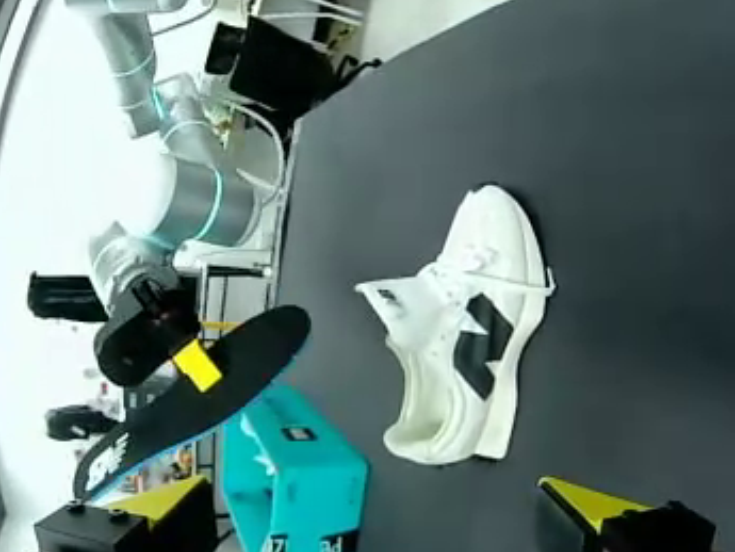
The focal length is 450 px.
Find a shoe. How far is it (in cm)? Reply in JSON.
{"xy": [459, 320], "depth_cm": 41.2}
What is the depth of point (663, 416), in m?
0.299
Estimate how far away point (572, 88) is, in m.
0.389
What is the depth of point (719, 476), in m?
0.247
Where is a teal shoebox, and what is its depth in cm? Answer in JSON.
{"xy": [292, 480], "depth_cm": 63.2}
